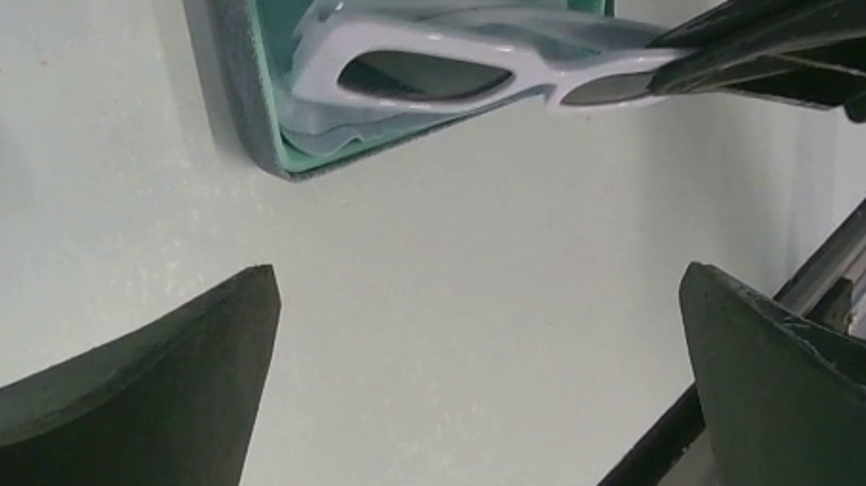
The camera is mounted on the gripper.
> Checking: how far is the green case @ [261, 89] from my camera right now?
Approximately 19.2 centimeters.
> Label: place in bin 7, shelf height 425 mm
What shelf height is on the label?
The label gives a shelf height of 425 mm.
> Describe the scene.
A pair of white-framed glasses with dark lenses lies over an open green case with a cloth-like lining, on a pale surface. Two dark gripper fingers reach in from the lower corners, and another dark object touches the glasses at the upper right. A dark bar runs diagonally at the lower right.
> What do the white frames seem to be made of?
Glossy plastic
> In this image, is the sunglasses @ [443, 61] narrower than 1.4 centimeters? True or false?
False
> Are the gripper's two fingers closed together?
No, they're apart.
